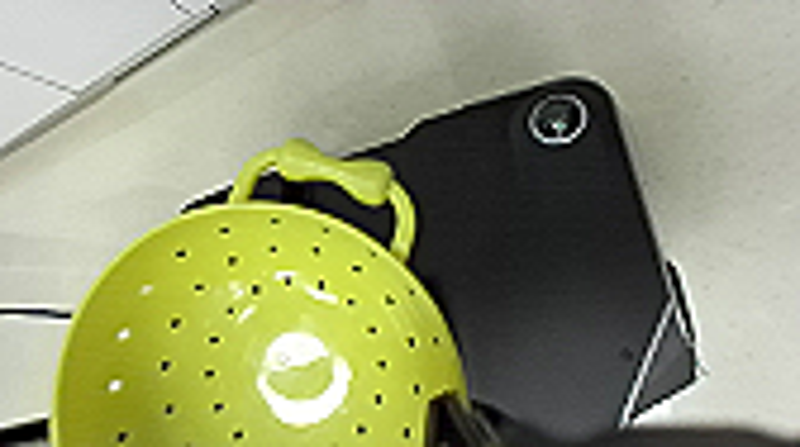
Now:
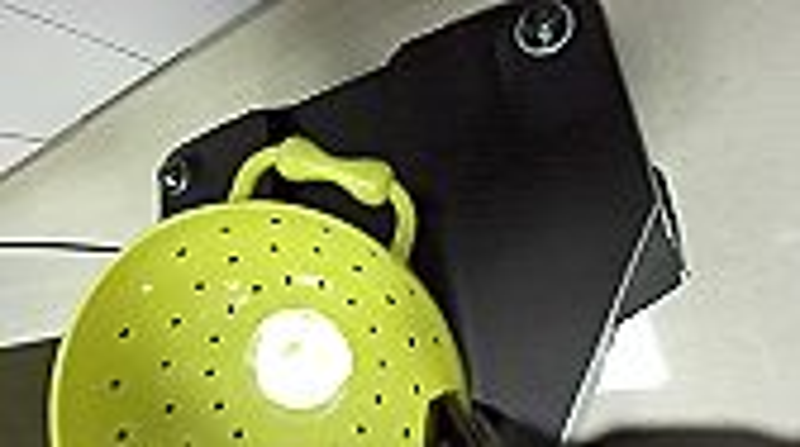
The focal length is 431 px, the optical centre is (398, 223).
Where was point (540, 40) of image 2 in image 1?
[554, 130]
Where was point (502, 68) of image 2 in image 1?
[517, 154]
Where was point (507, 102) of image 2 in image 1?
[521, 186]
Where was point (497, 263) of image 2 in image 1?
[508, 350]
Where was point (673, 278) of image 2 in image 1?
[688, 374]
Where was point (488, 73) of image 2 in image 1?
[502, 157]
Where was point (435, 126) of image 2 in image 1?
[449, 204]
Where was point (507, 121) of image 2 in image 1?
[520, 205]
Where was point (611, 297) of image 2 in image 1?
[626, 393]
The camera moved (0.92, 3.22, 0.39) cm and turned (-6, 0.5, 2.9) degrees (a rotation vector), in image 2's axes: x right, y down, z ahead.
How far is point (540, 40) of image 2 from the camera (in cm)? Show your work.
Match in image 1: (554, 130)
Lens distortion: small
With the camera's turn undone = (554, 130) rotated by (6, -0.5, -2.9) degrees = (548, 74)
Parallax in y = 74 − 40 = 34 px
Pixels from centre = 74 − 223 = -149 px
Depth = (focal length × move down − pixels from centre × move ahead) ÷ parallax = (431 × 3.22 − (-149) × 0.39) ÷ 34 = (1387.82 − (-58.11)) ÷ 34 = 1445.93 ÷ 34 = 42.5 cm
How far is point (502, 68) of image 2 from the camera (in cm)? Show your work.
Match in image 1: (517, 154)
Lens distortion: small
With the camera's turn undone = (517, 154) rotated by (6, -0.5, -2.9) degrees = (511, 101)
Parallax in y = 101 − 68 = 33 px
Pixels from centre = 101 − 223 = -122 px
Depth = (focal length × move down − pixels from centre × move ahead) ÷ parallax = (431 × 3.22 − (-122) × 0.39) ÷ 33 = (1387.82 − (-47.58)) ÷ 33 = 1435.4 ÷ 33 = 43.5 cm
